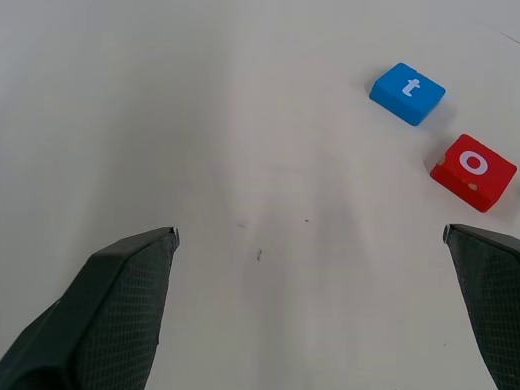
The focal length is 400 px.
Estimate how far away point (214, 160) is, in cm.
17.8
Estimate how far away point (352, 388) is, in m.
0.131
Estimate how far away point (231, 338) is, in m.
0.135
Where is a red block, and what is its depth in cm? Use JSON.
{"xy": [472, 170], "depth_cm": 18.3}
